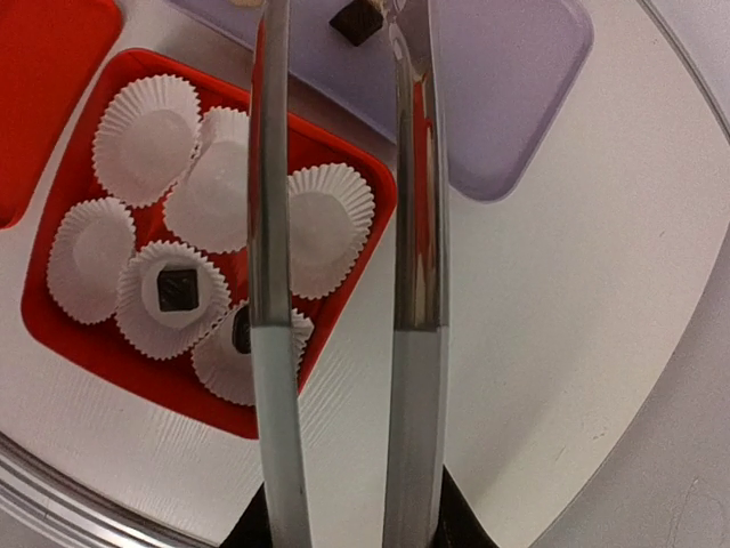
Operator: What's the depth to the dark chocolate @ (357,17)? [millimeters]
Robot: 221 mm.
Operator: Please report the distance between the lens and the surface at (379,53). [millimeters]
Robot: 241 mm.
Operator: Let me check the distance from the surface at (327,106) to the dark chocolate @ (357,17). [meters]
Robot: 0.065 m.
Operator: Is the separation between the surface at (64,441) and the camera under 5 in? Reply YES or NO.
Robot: NO.
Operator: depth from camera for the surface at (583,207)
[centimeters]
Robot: 29.9 cm.
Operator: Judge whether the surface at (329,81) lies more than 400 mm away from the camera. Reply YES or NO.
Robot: NO.
